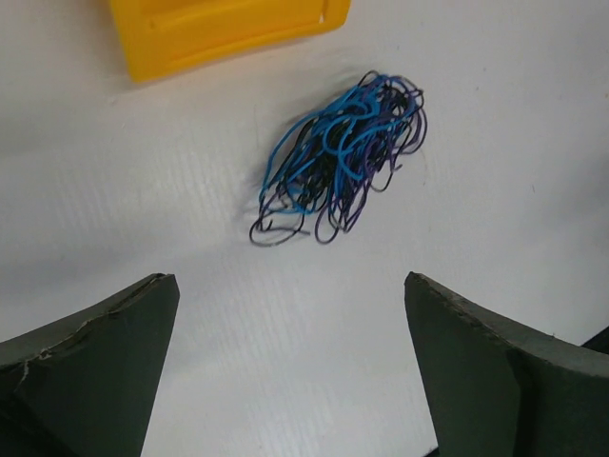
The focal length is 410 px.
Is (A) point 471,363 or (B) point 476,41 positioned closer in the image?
(A) point 471,363

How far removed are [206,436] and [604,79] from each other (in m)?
0.438

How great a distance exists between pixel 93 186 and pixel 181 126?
55mm

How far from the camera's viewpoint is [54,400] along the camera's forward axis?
0.074 meters

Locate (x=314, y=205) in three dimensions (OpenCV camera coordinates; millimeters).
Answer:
(6, -14, 251)

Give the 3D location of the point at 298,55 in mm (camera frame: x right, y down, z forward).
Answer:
(-4, -103, 246)

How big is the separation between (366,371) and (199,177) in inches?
6.90

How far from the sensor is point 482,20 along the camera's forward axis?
30.6 centimetres

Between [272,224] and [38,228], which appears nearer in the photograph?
[38,228]

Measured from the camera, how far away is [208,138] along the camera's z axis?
228 mm

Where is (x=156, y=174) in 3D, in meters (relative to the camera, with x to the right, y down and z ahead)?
(-0.079, -0.028, 0.217)

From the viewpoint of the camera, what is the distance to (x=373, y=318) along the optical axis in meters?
0.287

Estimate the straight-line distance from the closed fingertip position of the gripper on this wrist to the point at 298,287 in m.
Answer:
0.112

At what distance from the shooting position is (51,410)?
7.3 centimetres

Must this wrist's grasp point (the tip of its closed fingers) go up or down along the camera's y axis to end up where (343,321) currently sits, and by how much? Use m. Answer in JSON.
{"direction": "down", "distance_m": 0.042}

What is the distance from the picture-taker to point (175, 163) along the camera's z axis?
22.1cm

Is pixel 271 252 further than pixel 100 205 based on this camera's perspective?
Yes

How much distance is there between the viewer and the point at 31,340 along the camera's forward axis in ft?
0.275

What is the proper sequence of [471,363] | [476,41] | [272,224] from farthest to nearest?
[476,41]
[272,224]
[471,363]

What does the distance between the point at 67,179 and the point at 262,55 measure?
12.5 cm

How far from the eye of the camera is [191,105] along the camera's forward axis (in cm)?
22.2

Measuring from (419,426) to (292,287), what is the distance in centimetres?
16.0

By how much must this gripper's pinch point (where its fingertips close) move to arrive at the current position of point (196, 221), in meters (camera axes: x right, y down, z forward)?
(-0.054, -0.024, 0.079)

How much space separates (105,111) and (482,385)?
0.202m

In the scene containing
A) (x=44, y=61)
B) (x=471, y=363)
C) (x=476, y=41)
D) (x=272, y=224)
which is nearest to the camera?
(x=471, y=363)

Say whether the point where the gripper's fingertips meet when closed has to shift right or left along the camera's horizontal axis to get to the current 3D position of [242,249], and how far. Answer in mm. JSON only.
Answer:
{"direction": "left", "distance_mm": 31}

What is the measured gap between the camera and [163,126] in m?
0.217
